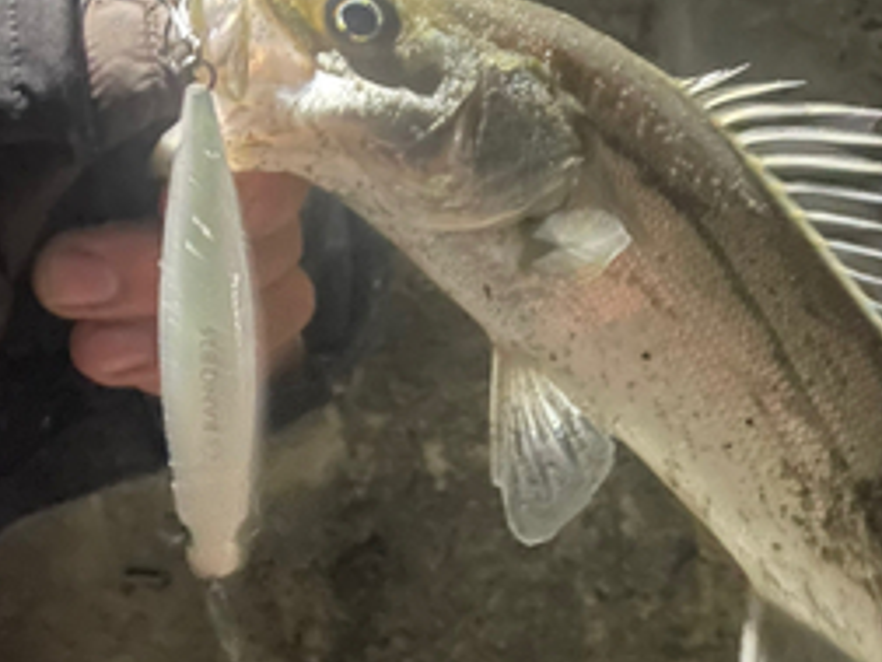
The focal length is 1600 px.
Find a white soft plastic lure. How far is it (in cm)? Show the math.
Position in the image: (208, 345)
Opposite edges: (197, 85), (218, 576)
Size in pixels = √((218 - 197)² + (576 - 85)²) = 491 px
Real size ≈ 10.8 cm
Depth = focal length · real size / size in pixels = 1600 · 10.8 / 491 = 35.2 cm
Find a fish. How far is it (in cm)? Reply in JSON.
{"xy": [726, 394], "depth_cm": 38.0}
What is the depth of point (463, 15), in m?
0.369
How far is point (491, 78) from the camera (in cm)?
36.6
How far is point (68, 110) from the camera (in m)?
0.384
